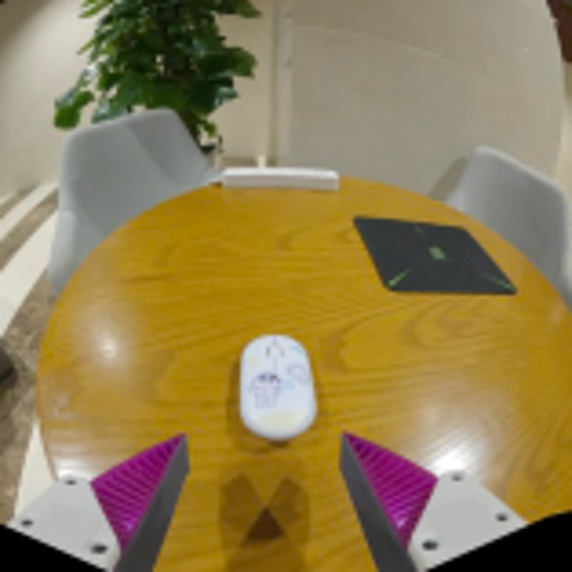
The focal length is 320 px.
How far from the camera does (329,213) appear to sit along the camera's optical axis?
549 mm

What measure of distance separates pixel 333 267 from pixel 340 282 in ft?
0.10

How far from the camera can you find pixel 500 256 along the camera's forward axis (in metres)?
0.50

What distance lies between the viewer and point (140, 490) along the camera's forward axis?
3.60 inches

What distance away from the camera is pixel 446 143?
105.2cm

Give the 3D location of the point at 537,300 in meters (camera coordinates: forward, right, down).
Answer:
(0.404, 0.420, 0.010)

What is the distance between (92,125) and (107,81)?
509mm

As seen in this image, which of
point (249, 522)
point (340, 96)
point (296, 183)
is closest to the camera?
point (249, 522)

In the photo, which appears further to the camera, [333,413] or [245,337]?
[245,337]

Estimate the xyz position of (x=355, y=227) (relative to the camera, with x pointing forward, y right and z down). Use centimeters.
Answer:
(51.2, 11.4, -9.7)

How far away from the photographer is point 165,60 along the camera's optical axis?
1205 mm

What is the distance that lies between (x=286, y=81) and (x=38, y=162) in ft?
12.69

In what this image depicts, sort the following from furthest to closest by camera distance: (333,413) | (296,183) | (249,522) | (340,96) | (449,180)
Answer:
(449,180) > (340,96) > (296,183) > (333,413) > (249,522)

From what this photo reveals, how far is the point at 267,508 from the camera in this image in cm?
18.6

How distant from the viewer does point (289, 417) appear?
0.22 m

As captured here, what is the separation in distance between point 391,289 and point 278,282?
142 mm

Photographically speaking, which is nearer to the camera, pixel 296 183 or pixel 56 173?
pixel 296 183

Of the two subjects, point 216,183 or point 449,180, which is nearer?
point 216,183

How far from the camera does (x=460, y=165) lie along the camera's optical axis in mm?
1111

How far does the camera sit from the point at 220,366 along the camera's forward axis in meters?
0.29

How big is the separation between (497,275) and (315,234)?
1.018ft

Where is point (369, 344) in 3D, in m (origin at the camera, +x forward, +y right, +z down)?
(0.316, 0.086, 0.058)

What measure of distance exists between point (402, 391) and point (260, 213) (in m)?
0.38
